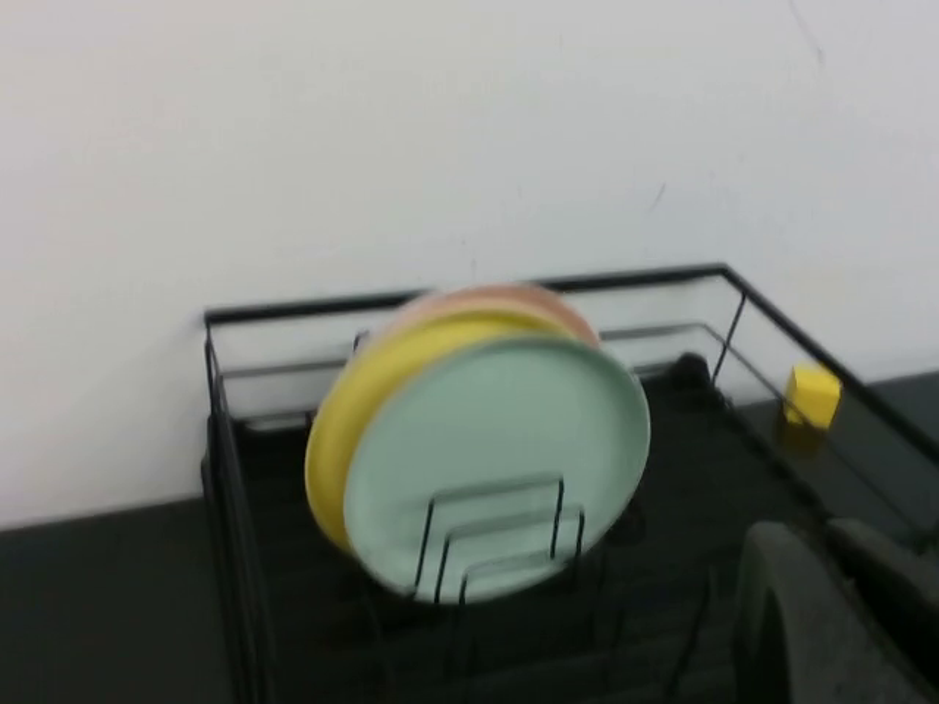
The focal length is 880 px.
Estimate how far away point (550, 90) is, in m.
0.603
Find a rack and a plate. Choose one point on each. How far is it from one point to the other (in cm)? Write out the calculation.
Rack: at (631, 622), depth ~ 57.6 cm
Plate: at (517, 414), depth ~ 55.9 cm
Gap across the image ~ 15.5 cm
Depth gap = 57.6 - 55.9 = 1.7 cm
Straight-line distance = sqrt(gap across the image**2 + depth gap**2) = sqrt(15.5**2 + 1.7**2) = 15.6 cm
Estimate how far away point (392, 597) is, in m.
0.578
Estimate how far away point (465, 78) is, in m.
0.579
